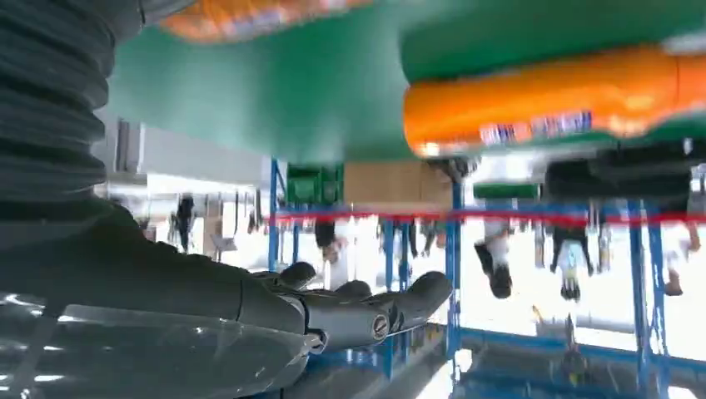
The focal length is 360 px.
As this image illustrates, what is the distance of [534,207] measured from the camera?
2.354m

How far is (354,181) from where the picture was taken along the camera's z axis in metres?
0.913

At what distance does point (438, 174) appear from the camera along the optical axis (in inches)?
34.48

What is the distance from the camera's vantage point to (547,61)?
1.071ft

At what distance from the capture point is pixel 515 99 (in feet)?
1.070

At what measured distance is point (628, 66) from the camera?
0.287 m

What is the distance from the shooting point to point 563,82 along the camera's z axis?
30.9 centimetres

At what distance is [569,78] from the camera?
30.7 cm

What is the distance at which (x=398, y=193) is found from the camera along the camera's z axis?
0.853 m
